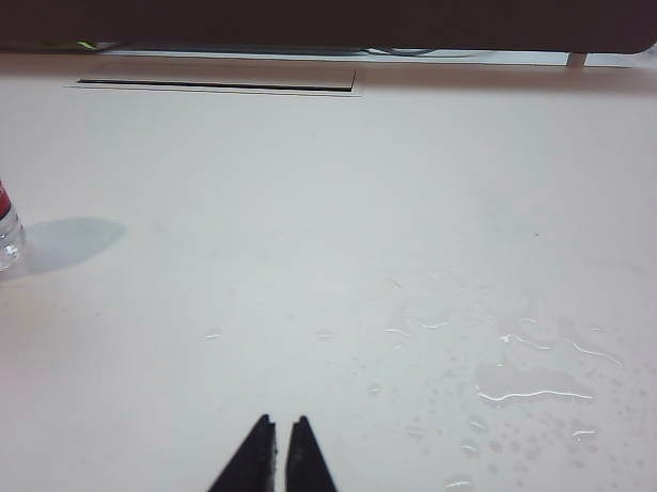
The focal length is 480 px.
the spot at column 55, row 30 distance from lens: 76.6 cm
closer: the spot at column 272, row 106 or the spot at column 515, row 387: The spot at column 515, row 387
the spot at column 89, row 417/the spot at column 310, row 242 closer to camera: The spot at column 89, row 417
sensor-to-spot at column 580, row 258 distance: 33.7 cm
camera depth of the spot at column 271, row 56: 75.4 cm
